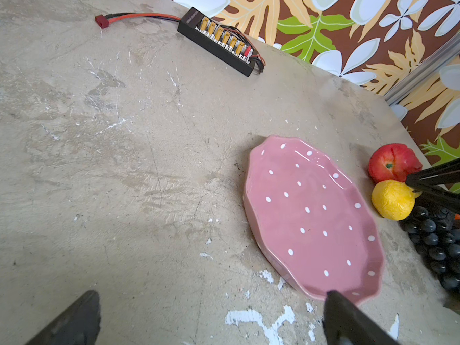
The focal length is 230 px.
Distance, the green leaf at (311, 42) to the black connector board at (219, 39)? Give it in inches. Number only.
12.2
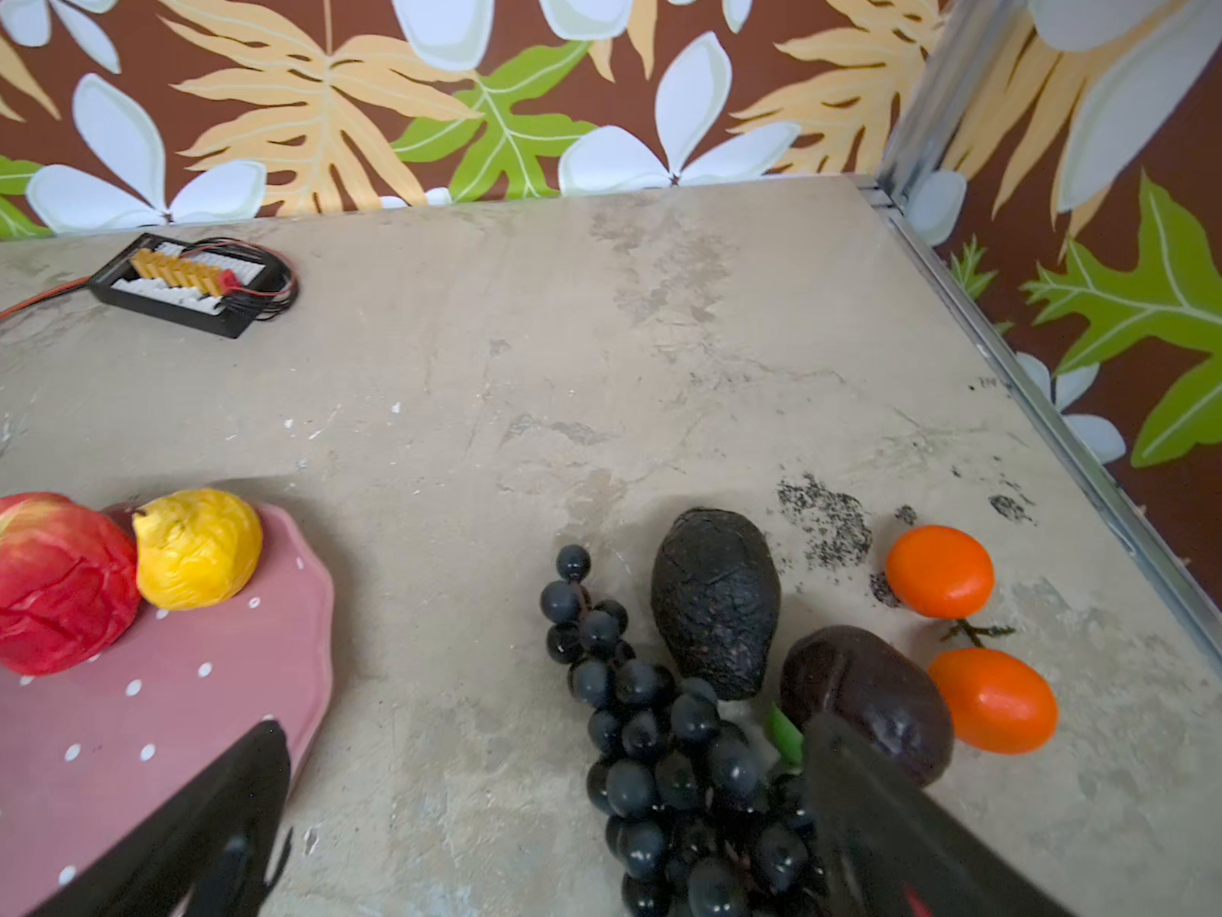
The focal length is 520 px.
Distance, the dark purple fruit at (570, 562) to the red apple at (26, 590)? Give it in inches. Number only.
9.2
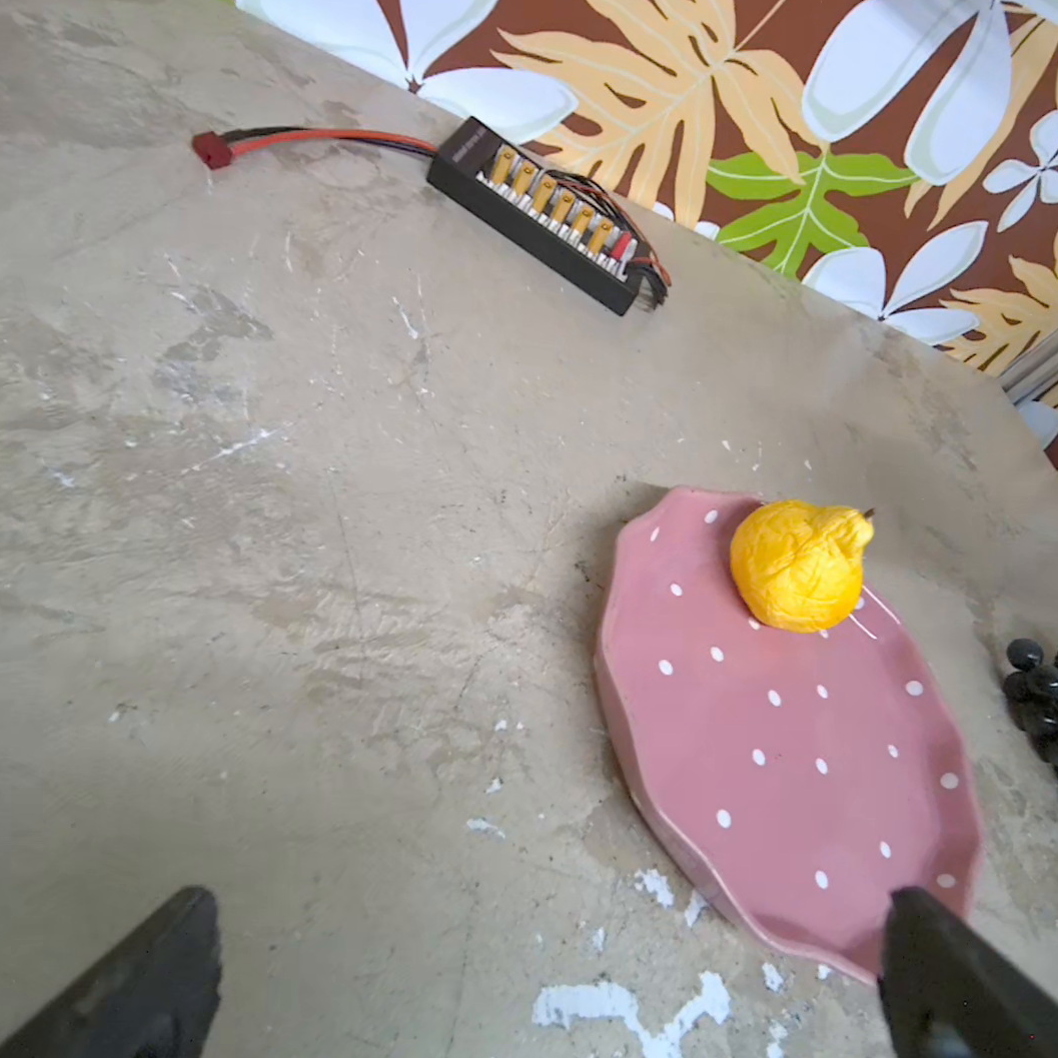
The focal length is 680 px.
Distance, the black connector board at (539, 202) to the pink polka-dot fruit bowl at (792, 758)? Give it in inches. Number only.
12.8
